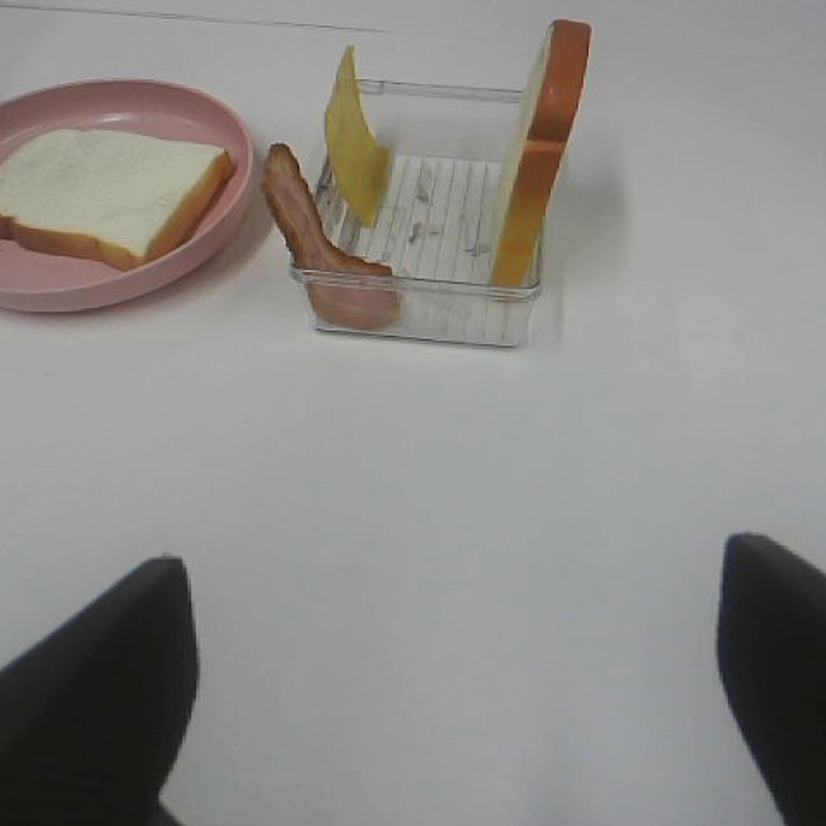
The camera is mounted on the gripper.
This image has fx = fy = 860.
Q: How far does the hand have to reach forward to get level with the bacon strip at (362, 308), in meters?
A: 0.346m
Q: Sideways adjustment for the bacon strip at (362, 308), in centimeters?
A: left 3.7cm
